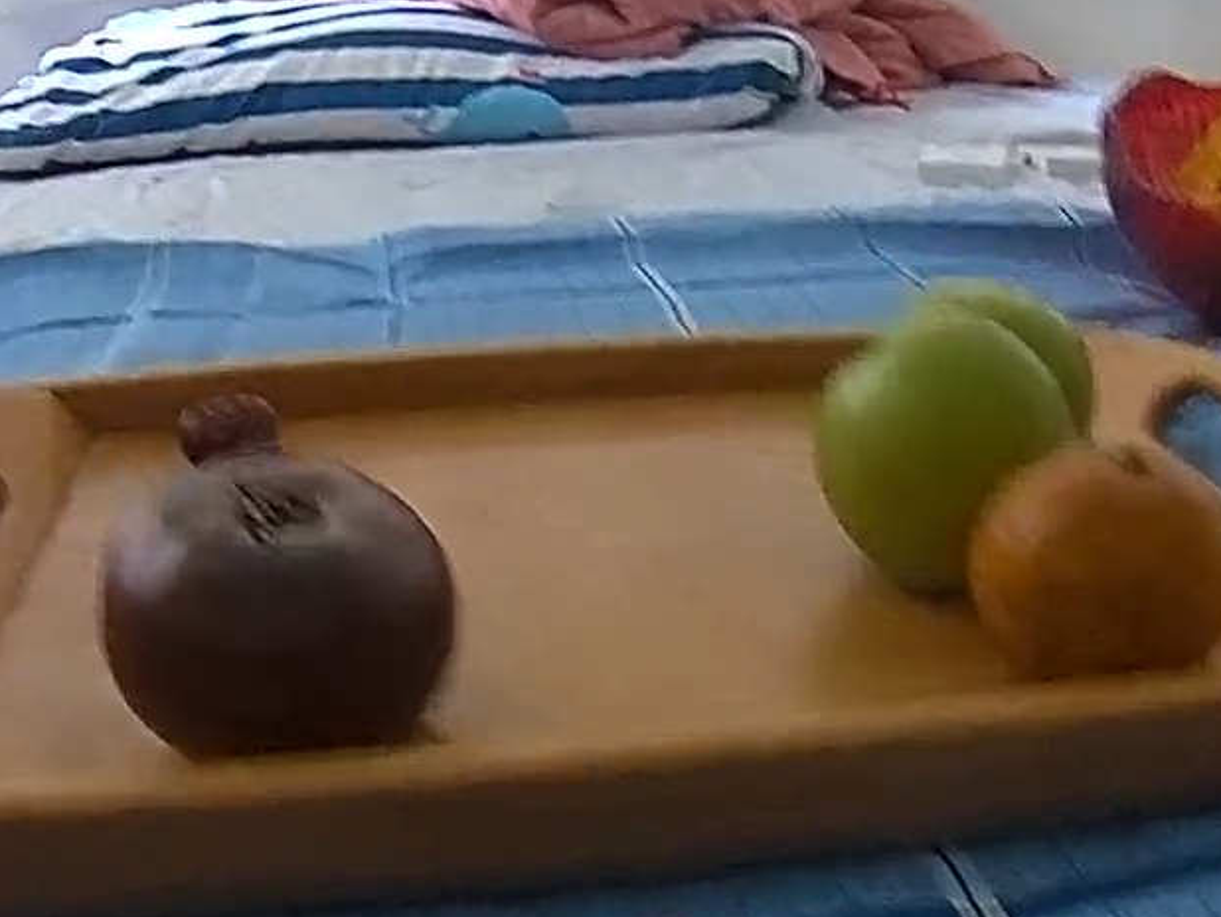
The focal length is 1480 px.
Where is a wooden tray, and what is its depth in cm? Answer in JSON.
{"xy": [617, 793], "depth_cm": 23.0}
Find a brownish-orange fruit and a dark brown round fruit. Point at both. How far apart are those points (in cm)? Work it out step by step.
Brownish-orange fruit: at (1101, 560), depth ≈ 26.3 cm
Dark brown round fruit: at (275, 615), depth ≈ 23.7 cm
Offset in the image plane ≈ 14.4 cm
Depth offset = 26.3 - 23.7 = 2.6 cm
Total distance = sqrt(offset in the image plane^2 + depth offset^2) = sqrt(14.4^2 + 2.6^2) = 14.6 cm
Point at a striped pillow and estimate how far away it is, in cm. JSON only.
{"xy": [400, 82], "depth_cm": 108.8}
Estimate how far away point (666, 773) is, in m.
0.230
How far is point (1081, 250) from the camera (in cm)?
66.7
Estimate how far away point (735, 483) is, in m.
0.388
